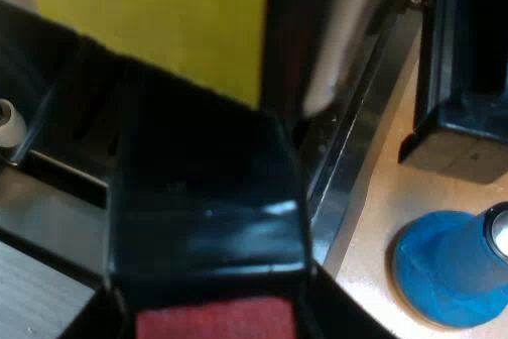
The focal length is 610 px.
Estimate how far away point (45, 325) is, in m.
0.23
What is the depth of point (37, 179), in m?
0.25
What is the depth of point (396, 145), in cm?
30.3
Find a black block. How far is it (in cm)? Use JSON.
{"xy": [469, 87], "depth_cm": 11.6}
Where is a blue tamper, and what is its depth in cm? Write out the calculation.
Position in the image: (454, 263)
Endpoints: (450, 211), (450, 327)
Span in the image = 327 - 211 = 116 px
Actual span: about 5.0 cm
Depth = focal length * actual span / span in the image = 610 * 5.0 / 116 = 26.3 cm
